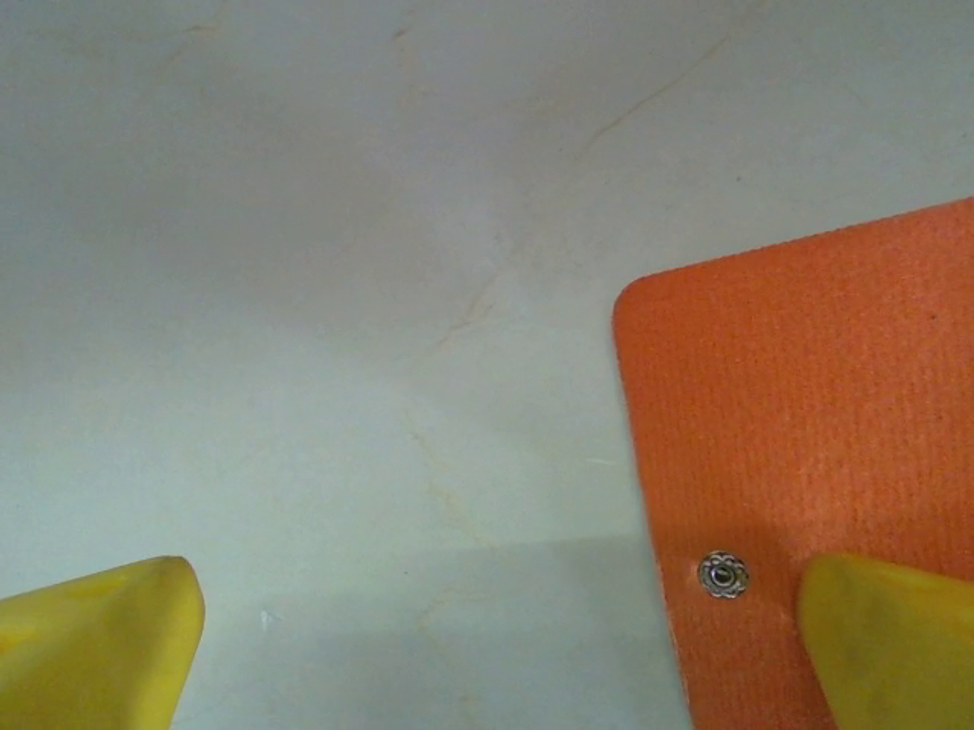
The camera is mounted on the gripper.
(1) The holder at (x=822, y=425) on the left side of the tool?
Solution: no
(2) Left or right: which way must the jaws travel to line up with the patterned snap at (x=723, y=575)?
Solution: right
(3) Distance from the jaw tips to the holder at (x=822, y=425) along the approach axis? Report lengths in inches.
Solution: Roughly 0.5 inches ahead of the tips.
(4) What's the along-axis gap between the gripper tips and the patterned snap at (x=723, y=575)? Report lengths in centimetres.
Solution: 0.7 centimetres forward.
